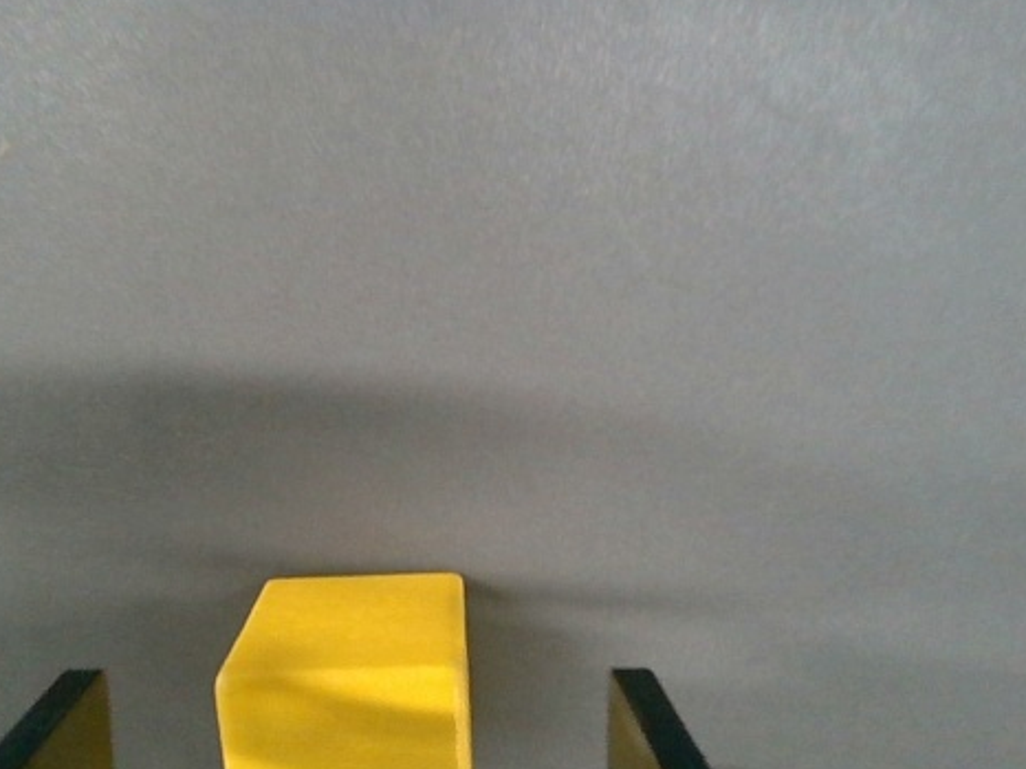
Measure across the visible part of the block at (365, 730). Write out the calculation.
Actual span ≈ 4.9 cm
Edges: (220, 735), (473, 727)
Apparent span = √((473 - 220)² + (735 - 727)²) = 253 px
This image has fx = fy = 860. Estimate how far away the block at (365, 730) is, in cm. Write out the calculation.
Depth = focal length · actual span / apparent span = 860 · 4.9 / 253 = 16.7 cm
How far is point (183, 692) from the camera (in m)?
0.22
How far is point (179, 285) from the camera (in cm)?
20.2
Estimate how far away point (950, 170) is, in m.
0.19
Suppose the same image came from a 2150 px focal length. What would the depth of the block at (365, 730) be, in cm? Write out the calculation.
Depth = focal length · actual span / apparent span = 2150 · 4.9 / 253 = 41.6 cm
